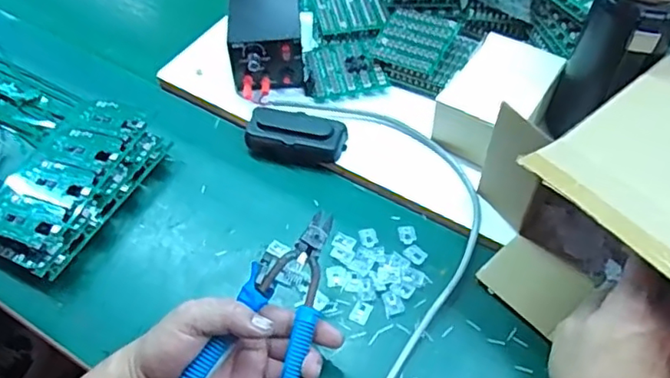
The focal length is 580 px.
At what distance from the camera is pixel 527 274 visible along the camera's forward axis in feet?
1.757

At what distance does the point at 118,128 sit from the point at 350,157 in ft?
0.825

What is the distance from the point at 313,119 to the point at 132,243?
0.751ft

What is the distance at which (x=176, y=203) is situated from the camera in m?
0.613

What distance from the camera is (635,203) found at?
44.3 centimetres

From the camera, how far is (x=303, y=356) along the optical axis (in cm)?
45.5

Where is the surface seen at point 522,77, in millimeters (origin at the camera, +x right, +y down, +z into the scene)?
(188, -110, 600)

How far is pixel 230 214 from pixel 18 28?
43.2 cm

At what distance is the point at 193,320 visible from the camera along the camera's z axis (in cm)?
42.3

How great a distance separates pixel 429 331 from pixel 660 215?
8.06 inches

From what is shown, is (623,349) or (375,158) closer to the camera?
(623,349)

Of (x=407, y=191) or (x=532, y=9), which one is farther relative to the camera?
(x=532, y=9)

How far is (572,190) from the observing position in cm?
41.6

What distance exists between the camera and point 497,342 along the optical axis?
0.509 meters

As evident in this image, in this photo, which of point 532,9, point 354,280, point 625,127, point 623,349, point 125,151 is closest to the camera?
point 623,349

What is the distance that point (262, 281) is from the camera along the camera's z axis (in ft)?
1.536

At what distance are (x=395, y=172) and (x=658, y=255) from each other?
29.2 centimetres

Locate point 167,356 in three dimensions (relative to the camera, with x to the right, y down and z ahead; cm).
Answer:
(-12.6, 12.5, 42.9)

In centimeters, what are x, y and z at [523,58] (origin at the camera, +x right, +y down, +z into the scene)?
(19.4, -13.3, 61.6)

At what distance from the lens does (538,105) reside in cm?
59.0

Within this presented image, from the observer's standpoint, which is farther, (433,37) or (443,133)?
(433,37)

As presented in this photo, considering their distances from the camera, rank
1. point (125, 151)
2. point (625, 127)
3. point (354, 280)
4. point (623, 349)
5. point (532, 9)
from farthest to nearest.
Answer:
1. point (532, 9)
2. point (125, 151)
3. point (354, 280)
4. point (625, 127)
5. point (623, 349)

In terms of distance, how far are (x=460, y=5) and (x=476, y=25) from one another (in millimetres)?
36
